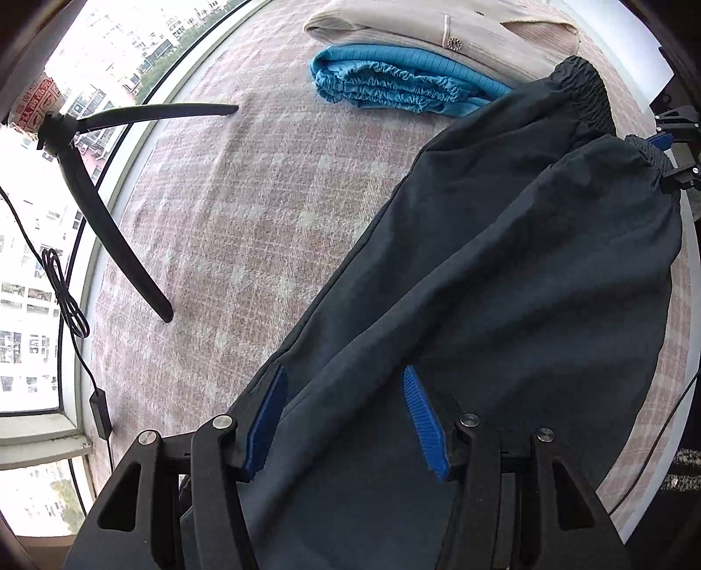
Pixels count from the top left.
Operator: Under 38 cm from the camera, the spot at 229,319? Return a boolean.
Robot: true
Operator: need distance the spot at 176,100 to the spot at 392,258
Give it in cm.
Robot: 38.0 cm
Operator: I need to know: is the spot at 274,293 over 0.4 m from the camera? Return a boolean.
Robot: false
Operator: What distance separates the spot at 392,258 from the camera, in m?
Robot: 0.146 m
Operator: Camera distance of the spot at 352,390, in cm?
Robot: 12.8 cm
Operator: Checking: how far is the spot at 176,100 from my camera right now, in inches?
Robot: 9.5 in
